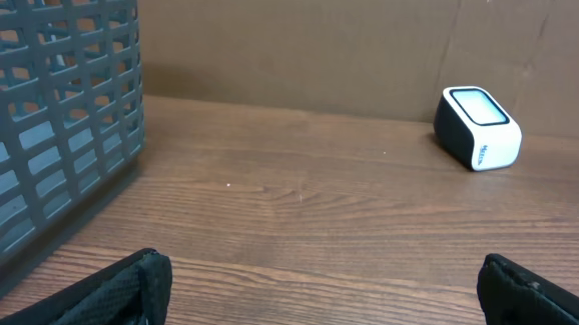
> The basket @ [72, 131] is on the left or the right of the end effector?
Left.
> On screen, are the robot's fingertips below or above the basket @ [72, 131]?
Below.
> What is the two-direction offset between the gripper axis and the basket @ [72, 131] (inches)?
8.2in to the left, 1.2in down.
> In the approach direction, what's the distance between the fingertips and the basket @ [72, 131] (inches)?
7.1in.
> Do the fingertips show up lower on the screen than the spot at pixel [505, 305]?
No.
